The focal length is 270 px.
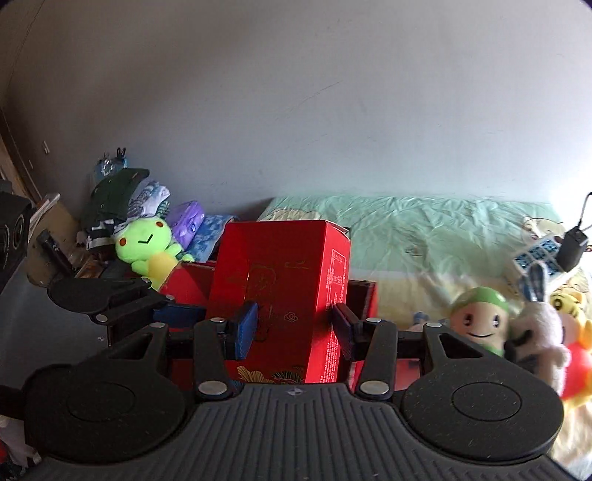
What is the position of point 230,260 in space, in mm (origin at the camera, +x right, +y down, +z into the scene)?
(-35, 11, 143)

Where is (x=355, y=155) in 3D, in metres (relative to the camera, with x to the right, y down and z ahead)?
(0.127, -0.183, 0.570)

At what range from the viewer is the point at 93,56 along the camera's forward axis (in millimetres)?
568

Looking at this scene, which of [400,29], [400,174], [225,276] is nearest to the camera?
[225,276]

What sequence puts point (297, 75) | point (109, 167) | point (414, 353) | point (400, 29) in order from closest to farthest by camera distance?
point (414, 353) → point (400, 29) → point (297, 75) → point (109, 167)

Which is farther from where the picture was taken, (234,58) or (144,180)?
(144,180)

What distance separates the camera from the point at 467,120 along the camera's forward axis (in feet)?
1.394

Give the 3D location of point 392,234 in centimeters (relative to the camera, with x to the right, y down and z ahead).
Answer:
(18.3, -1.0, 50.3)

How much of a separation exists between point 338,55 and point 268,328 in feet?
1.672

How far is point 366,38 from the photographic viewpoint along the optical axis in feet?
1.295

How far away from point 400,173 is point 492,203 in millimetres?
221

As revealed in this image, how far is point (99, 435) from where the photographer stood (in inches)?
1.30

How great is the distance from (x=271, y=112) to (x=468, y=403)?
0.619 m

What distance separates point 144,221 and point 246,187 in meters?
0.297

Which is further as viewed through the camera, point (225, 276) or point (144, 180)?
point (144, 180)

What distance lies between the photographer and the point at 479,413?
0.041 metres

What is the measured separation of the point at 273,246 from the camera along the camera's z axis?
0.449 ft

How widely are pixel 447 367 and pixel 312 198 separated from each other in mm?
625

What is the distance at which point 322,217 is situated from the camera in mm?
602

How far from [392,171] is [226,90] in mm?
419

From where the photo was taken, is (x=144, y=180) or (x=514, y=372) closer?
(x=514, y=372)

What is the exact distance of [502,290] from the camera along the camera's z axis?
0.338m

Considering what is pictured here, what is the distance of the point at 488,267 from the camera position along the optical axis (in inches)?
14.91
